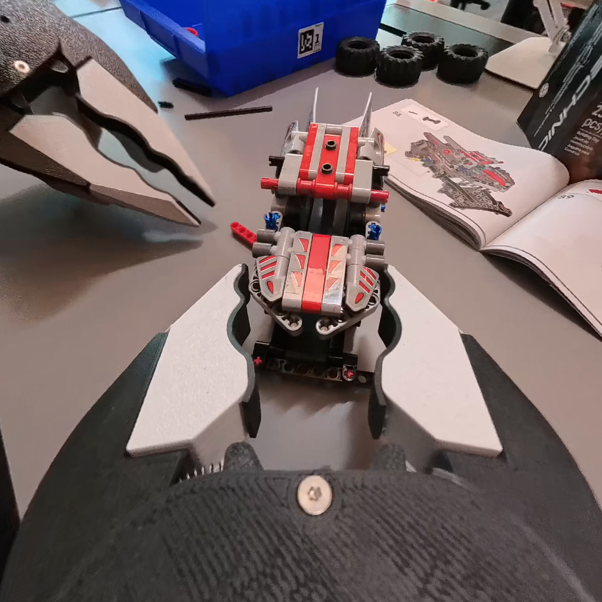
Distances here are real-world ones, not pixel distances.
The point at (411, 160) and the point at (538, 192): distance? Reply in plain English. The distance separating the point at (411, 160) and the point at (538, 192) is roughly 10.8 centimeters.
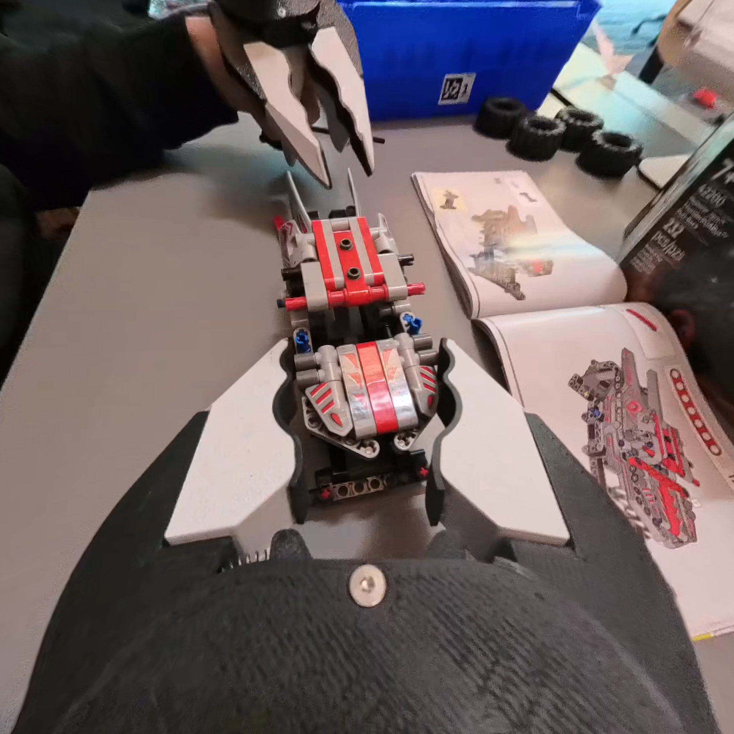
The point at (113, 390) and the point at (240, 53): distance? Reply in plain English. The distance separating the point at (113, 390) and the point at (240, 53) is roughly 23.8 centimeters.
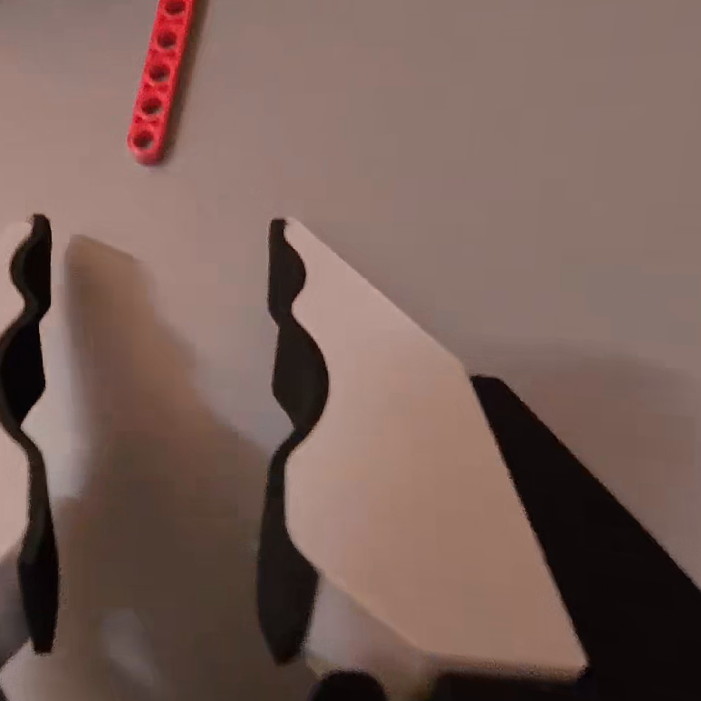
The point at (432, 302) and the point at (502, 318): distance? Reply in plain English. The distance separating the point at (432, 302) and the point at (502, 318) is roughly 1.4 centimeters.
